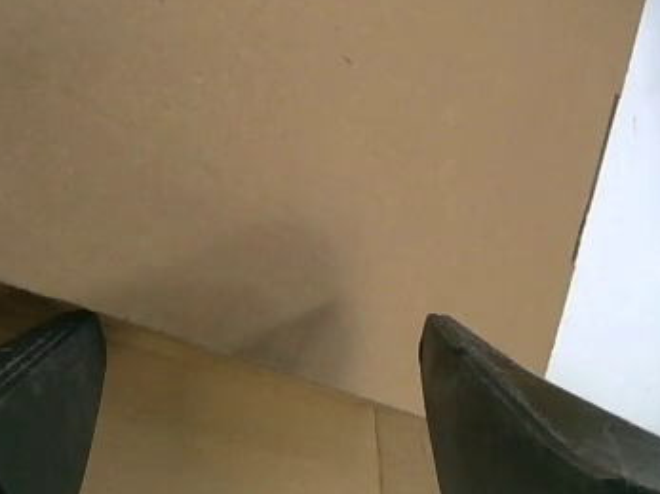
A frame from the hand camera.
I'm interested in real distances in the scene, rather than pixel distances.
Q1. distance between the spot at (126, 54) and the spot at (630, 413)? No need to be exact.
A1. about 40 cm

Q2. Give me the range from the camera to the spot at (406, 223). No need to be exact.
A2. about 19 cm

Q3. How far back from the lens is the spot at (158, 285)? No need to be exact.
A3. about 14 cm

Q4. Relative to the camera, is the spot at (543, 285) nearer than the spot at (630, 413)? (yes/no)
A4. yes

